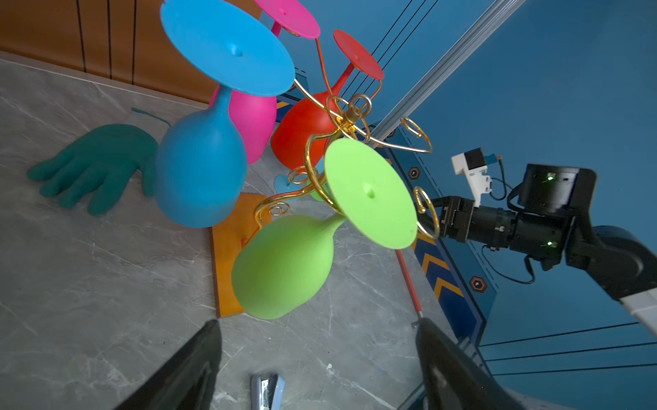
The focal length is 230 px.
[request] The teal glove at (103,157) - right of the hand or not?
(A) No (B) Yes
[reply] (A) No
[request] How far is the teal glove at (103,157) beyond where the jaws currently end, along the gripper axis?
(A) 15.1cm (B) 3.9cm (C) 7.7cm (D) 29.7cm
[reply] (D) 29.7cm
